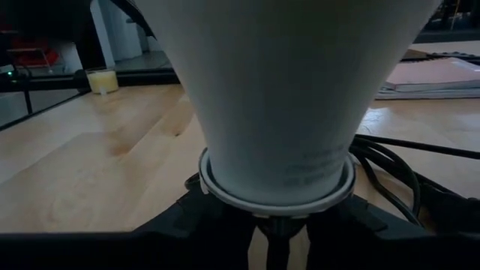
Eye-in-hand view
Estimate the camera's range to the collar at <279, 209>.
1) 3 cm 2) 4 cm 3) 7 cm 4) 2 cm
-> 3)
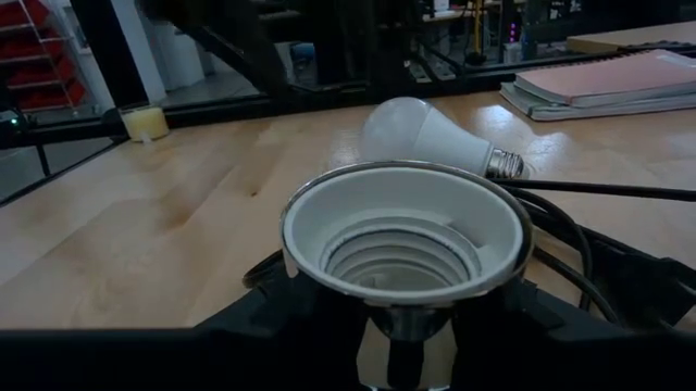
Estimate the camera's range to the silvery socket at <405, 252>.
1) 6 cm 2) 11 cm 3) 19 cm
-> 2)
